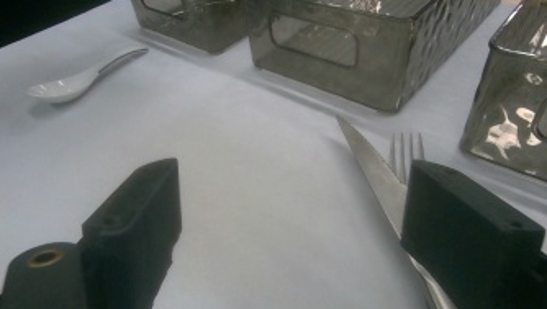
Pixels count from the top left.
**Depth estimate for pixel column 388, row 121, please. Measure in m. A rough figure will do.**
0.27

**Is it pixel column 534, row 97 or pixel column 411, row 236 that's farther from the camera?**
pixel column 534, row 97

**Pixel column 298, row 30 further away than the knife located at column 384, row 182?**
Yes.

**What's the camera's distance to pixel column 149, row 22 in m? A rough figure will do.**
0.42

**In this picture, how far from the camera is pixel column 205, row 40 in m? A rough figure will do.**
0.37

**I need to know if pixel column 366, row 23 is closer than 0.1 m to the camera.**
No.

